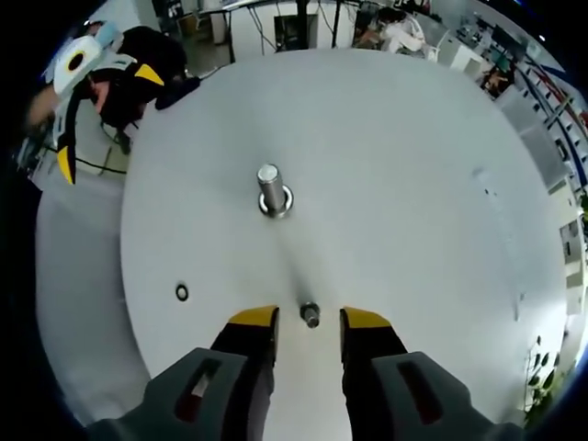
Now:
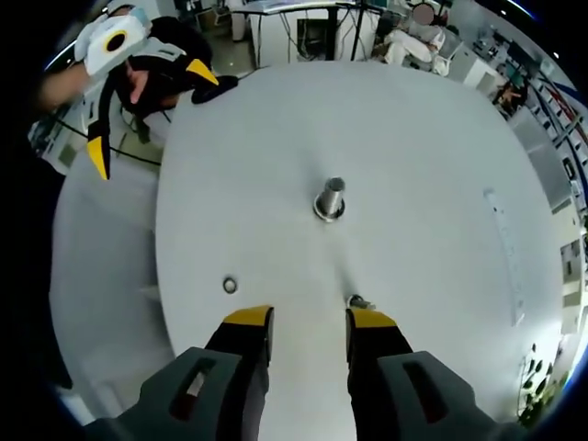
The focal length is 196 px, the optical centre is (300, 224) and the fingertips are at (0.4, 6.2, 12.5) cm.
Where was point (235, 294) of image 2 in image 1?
[187, 301]
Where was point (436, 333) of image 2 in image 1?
[429, 331]
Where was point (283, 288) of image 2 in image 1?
[234, 294]
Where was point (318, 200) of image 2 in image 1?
[264, 196]
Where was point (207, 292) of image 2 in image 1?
[163, 301]
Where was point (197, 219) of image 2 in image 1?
[153, 224]
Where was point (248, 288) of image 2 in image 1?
[200, 294]
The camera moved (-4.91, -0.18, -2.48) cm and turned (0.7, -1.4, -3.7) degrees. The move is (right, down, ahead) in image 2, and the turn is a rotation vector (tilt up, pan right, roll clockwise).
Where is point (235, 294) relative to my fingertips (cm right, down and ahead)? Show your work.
Match in image 1: (187, 301)
Lens distortion: too large to triangulate
Depth ≈ 20.0 cm
Right of the camera ≈ -7.3 cm
Down from the camera ≈ 7.8 cm
From the fingertips = (right, down, depth) - fingertips = (-7.3, 7.8, 20.0) - (0.4, 6.2, 12.5) = (-7.7, 1.6, 7.5) cm
Between the fingers? no
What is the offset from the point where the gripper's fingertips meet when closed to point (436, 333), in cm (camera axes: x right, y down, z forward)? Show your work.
Match in image 1: (429, 331)
Lens distortion: too large to triangulate
Depth ≈ 17.7 cm
Right of the camera ≈ 17.6 cm
Down from the camera ≈ 14.2 cm
From the fingertips = (right, down, depth) - fingertips = (17.6, 14.2, 17.7) - (0.4, 6.2, 12.5) = (17.2, 8.0, 5.2) cm
Between the fingers? no
